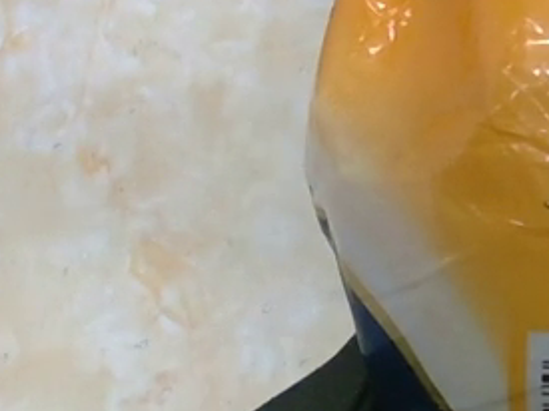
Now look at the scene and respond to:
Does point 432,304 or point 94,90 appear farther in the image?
point 94,90

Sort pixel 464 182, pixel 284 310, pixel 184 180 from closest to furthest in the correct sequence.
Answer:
pixel 464 182
pixel 284 310
pixel 184 180

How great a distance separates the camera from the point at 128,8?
0.359 m

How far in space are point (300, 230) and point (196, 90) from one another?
6.9cm

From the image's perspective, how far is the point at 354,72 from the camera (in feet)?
0.300

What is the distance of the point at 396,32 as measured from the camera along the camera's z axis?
0.087 metres

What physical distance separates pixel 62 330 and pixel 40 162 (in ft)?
0.210

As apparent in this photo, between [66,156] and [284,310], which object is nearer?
[284,310]

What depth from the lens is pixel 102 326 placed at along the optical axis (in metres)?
0.333

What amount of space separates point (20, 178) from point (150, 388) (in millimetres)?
95

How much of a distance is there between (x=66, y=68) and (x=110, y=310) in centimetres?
9.6

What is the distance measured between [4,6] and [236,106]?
0.347 ft

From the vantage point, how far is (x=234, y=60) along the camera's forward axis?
0.340m

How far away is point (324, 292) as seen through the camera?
1.018 ft

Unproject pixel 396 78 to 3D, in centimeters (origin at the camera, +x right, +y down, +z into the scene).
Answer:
(1.2, -1.3, 8.7)

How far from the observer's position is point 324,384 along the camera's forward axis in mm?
102

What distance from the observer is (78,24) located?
36.4 centimetres

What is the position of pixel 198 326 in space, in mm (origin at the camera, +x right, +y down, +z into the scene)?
(-25, 42, 322)

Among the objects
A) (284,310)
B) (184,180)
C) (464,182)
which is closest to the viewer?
(464,182)

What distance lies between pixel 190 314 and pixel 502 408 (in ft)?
0.802

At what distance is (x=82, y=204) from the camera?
346 mm

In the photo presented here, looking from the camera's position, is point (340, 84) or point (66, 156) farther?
point (66, 156)

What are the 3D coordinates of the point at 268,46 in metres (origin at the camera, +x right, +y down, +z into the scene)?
(-0.001, -0.060, 0.337)
